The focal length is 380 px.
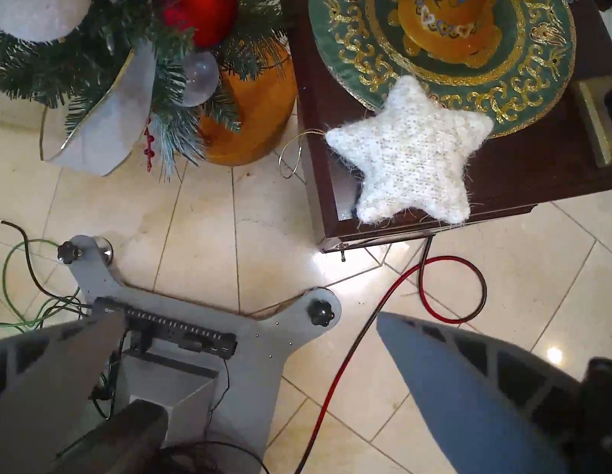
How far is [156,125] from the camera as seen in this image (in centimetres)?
46.2

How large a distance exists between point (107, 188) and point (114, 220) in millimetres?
100

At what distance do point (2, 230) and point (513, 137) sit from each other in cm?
136.1

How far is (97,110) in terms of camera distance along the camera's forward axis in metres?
0.289

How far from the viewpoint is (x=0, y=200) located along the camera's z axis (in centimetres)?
103.8

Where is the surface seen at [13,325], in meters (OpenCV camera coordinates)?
(-0.884, 0.282, 0.976)

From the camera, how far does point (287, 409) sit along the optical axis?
38.75 inches

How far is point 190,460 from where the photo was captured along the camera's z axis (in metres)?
0.810

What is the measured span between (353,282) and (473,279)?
12.23 inches

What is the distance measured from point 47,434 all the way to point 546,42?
44.5 centimetres

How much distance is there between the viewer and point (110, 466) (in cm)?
53.9

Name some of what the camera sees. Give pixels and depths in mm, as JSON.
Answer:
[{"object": "white star ornament", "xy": [410, 151], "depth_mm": 276}, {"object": "dark wooden cabinet", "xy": [509, 180], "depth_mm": 324}, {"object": "green embroidered mat", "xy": [351, 18], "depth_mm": 330}]

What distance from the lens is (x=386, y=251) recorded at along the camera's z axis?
1.010 m

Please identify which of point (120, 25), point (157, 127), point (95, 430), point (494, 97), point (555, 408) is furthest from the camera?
point (95, 430)

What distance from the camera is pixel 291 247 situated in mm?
1015

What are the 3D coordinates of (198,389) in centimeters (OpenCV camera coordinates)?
(-24.1, 35.6, 83.0)

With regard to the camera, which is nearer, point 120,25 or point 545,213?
point 120,25

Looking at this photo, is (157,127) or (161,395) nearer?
(157,127)
